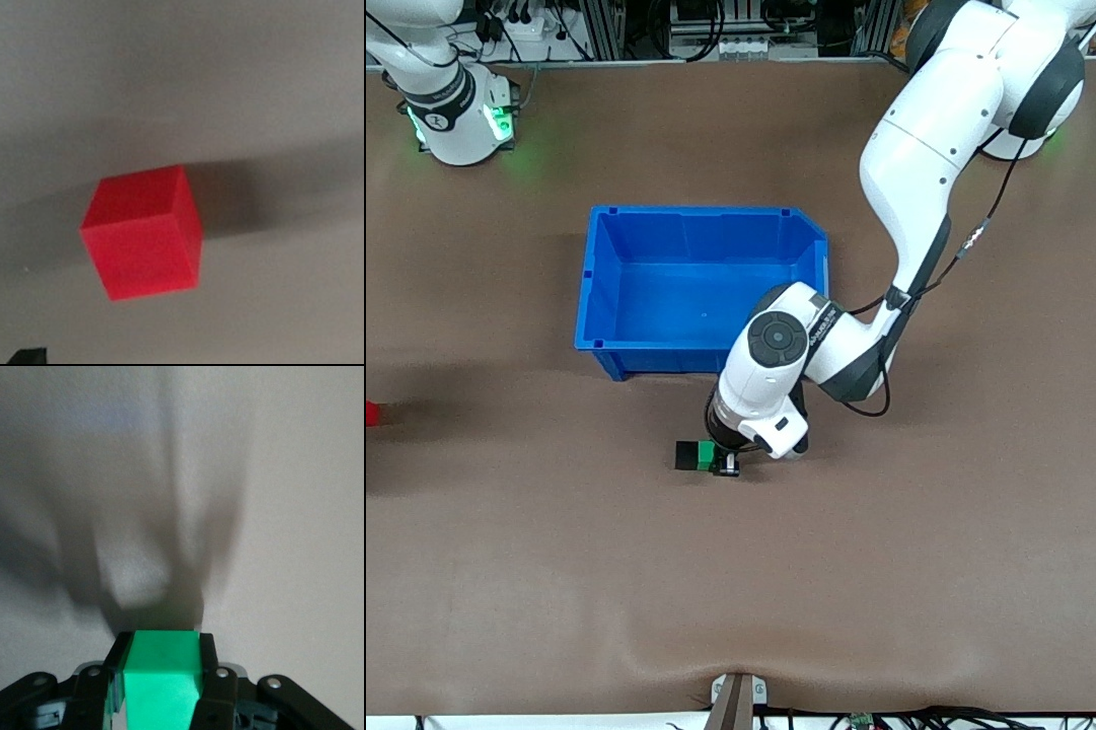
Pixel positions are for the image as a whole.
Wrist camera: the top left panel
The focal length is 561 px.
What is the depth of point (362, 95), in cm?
20.8
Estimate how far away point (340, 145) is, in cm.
21.8
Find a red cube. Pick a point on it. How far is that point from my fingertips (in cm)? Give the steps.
Where the fingertips would meet: pixel (213, 355), depth ≈ 16.4 cm
Red cube: pixel (143, 235), depth ≈ 19.5 cm
Ahead = object depth − fingertip depth = 19.5 − 16.4 = 3.1 cm
Right of the fingertips ≈ -2.6 cm
Down from the fingertips ≈ -3.1 cm
Distance = √(ahead² + right² + down²) = √(3.1² + (-2.6)² + (-3.1)²) = 5.1 cm
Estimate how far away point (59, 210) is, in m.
0.23
